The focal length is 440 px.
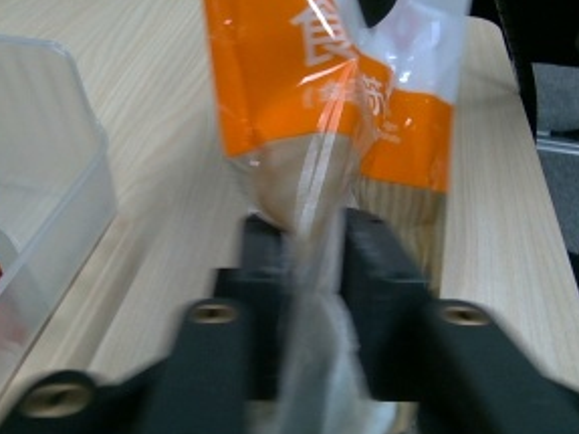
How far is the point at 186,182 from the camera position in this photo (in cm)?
27.2

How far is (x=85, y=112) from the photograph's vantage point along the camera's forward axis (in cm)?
21.9

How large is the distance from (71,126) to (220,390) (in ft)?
0.70

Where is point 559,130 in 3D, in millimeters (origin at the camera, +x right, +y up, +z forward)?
(847, 272, 1399)

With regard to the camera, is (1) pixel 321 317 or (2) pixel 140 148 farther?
(2) pixel 140 148

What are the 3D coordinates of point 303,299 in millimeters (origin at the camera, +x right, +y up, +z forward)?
(3, -17, 90)

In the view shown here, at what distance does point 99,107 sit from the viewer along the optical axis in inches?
12.77

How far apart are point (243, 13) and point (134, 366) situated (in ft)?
0.52

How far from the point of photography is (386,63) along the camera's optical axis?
0.409ft

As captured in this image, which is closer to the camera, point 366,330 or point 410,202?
point 366,330

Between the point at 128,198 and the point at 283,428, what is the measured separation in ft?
0.68

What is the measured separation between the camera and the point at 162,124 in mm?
312

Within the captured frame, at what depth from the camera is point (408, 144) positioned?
136mm

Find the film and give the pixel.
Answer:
(313, 269)

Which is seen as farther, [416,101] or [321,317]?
[416,101]

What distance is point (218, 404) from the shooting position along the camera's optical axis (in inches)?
2.03

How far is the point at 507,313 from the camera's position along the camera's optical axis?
0.22 meters

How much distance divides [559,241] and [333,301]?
21.2 cm
